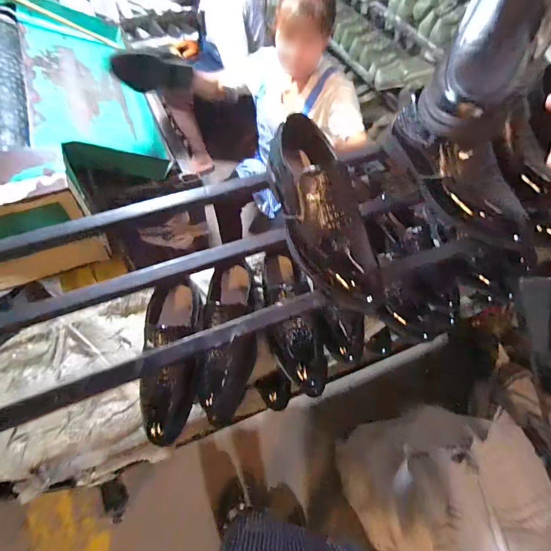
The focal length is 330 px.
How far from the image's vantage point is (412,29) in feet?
3.842

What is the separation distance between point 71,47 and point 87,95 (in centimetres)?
25.2

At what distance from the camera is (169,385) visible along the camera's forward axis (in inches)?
20.37

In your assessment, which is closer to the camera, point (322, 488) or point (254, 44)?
point (322, 488)

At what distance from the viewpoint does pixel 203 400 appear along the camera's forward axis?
0.539m

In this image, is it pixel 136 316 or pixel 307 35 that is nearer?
pixel 136 316

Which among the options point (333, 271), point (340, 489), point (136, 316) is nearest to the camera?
point (333, 271)

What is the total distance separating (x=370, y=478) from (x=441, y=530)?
0.260 metres

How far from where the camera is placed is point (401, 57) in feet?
4.265

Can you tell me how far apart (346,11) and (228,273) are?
1.455 metres

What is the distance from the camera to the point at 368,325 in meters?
0.653

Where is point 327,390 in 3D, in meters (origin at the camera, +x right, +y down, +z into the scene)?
(0.197, 0.438, 1.279)

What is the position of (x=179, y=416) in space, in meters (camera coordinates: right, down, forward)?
(-0.149, 0.218, 0.517)

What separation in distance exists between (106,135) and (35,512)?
1185 mm

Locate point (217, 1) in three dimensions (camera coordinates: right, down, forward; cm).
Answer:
(-23.8, -112.1, 136.0)

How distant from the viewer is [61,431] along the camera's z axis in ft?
1.717

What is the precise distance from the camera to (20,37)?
3.091 feet

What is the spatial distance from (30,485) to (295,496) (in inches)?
33.33

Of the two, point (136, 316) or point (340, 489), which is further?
point (340, 489)

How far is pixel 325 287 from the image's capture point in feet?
1.362

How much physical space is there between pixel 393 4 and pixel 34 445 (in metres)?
1.582

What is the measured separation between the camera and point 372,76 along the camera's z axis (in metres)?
1.371

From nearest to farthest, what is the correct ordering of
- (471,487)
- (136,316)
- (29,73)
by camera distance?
(136,316) < (471,487) < (29,73)
